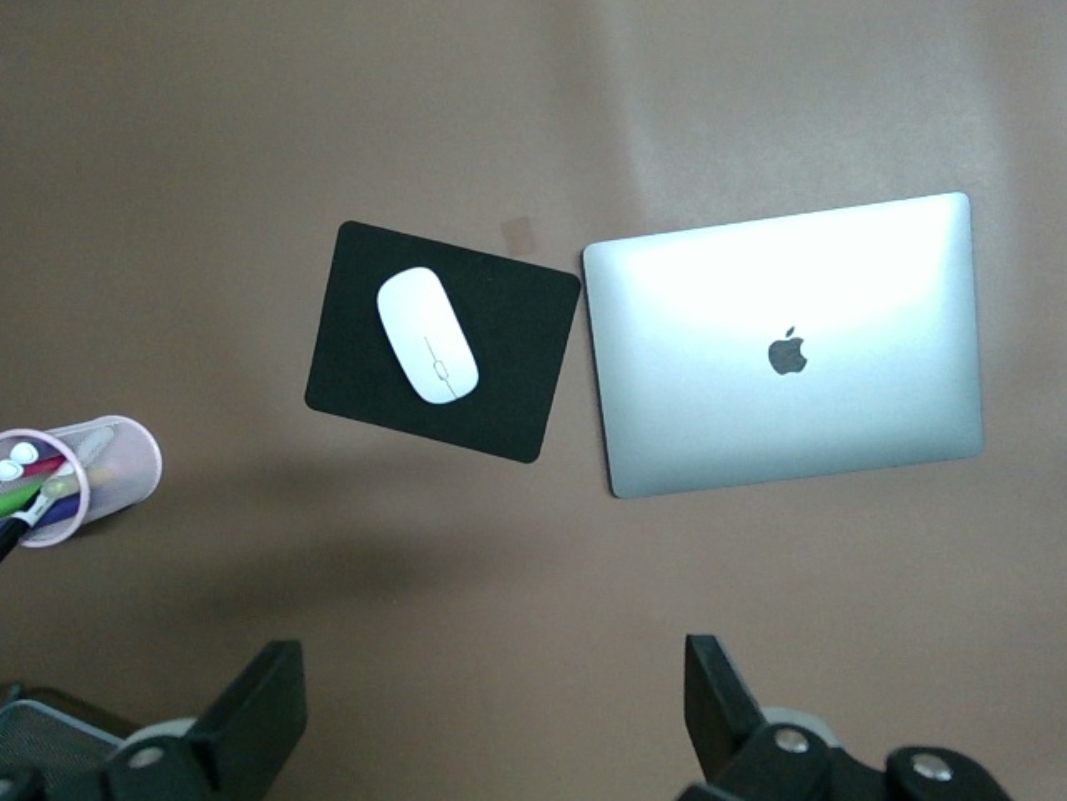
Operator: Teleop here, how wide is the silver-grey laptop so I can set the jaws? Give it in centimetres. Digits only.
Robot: 20.8
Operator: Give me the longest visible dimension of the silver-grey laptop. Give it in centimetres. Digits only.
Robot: 30.1
